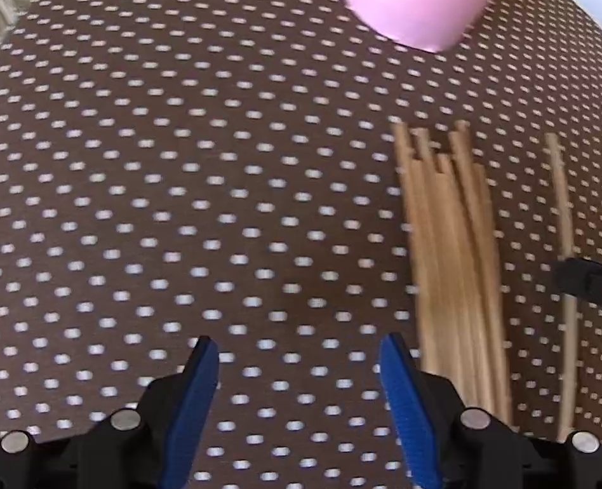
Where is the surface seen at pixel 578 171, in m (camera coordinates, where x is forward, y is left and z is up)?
(0.197, -0.175, 0.046)

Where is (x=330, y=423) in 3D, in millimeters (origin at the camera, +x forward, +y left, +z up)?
(142, -12, -70)

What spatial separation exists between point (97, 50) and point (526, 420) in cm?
28.3

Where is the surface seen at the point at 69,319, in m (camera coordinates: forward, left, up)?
(0.132, 0.091, -0.030)

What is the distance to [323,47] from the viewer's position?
7.09 inches

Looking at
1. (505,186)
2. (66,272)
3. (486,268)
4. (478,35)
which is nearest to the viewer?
(66,272)

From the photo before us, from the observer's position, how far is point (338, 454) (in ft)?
0.458

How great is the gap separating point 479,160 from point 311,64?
9.7 cm

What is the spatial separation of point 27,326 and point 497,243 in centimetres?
21.4

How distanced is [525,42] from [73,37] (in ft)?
0.943

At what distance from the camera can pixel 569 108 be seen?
0.210 meters

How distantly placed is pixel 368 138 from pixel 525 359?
0.132 metres

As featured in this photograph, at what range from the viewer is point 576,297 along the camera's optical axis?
0.175 meters

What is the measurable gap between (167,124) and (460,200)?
5.28 inches

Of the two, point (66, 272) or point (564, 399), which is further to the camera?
point (564, 399)

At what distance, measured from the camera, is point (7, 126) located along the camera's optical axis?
0.143m

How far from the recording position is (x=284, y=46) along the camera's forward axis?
0.176 m

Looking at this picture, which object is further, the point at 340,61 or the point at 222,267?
the point at 340,61

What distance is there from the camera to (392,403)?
100mm

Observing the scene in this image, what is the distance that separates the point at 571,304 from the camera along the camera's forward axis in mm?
173

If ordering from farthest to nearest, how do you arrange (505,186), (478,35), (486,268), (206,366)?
(478,35) > (505,186) > (486,268) > (206,366)

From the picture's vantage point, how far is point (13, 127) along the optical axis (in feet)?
0.467
